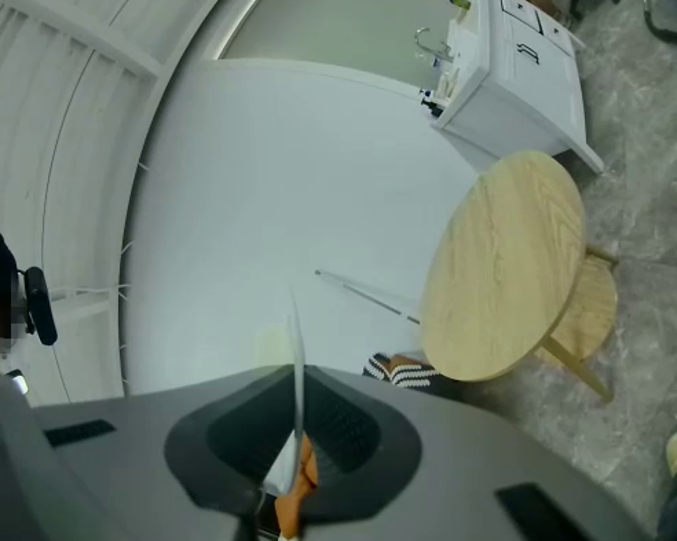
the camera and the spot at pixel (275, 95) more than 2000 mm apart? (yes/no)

No

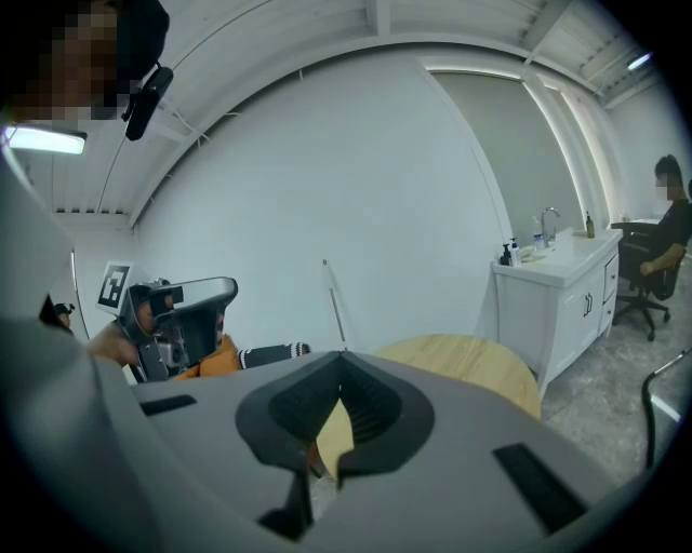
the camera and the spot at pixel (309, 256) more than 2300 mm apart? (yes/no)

No

